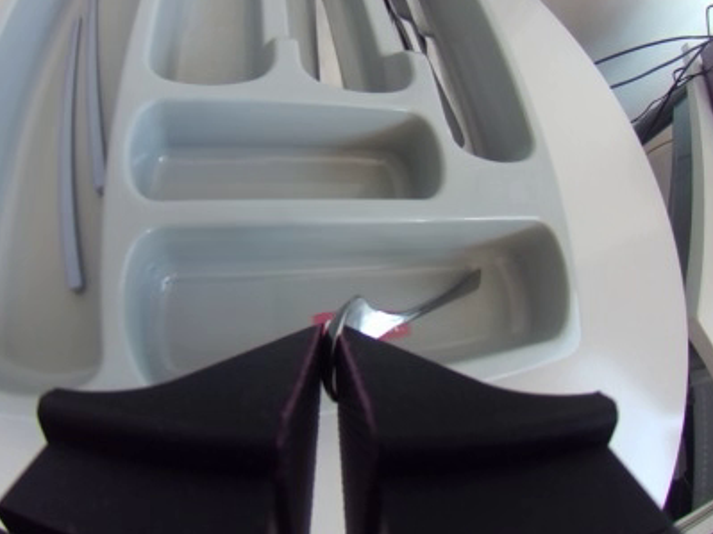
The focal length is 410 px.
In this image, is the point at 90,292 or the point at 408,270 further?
the point at 408,270

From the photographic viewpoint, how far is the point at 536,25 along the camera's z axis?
32.3 centimetres

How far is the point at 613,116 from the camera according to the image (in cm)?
31.4

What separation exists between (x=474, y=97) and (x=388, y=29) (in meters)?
0.07

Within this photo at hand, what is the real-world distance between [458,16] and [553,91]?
11.7cm

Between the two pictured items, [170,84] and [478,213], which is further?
[478,213]

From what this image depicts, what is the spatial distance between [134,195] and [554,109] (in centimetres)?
30.1

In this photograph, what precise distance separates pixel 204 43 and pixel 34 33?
10.6 cm

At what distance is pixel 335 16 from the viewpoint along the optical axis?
0.23 meters

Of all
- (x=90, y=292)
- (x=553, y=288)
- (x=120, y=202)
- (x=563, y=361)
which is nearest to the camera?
(x=120, y=202)

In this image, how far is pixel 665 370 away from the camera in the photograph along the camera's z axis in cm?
24.3

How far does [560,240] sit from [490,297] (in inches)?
1.80

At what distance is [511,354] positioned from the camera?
0.545 ft

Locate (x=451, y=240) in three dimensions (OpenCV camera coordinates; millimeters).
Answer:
(43, -12, 181)

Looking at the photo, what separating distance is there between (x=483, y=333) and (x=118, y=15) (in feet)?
0.93

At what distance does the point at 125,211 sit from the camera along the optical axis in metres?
0.12

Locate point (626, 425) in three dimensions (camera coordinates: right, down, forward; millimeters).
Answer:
(183, 112, 216)

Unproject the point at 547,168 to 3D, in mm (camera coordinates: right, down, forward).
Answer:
(99, -48, 189)

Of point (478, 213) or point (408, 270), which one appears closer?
point (478, 213)

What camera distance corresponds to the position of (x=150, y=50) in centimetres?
13.8

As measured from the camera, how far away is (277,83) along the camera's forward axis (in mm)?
151

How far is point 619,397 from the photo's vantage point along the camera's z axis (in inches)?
8.65

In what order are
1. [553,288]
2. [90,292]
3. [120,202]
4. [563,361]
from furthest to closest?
[563,361] > [553,288] > [90,292] > [120,202]
